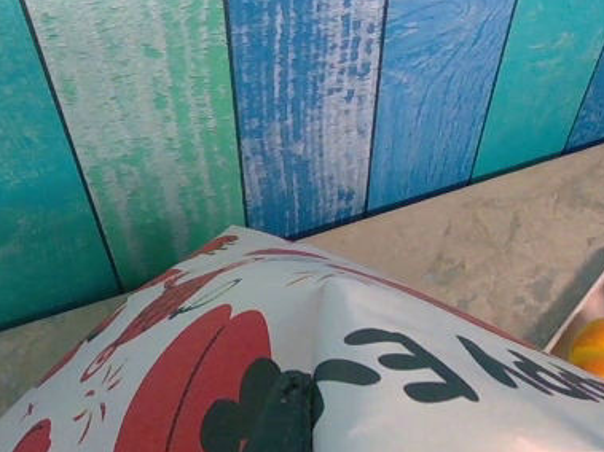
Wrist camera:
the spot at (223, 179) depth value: 0.41 m
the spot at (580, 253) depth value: 0.44 m
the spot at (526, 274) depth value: 0.43 m
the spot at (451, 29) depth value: 0.39 m
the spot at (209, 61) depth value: 0.34 m
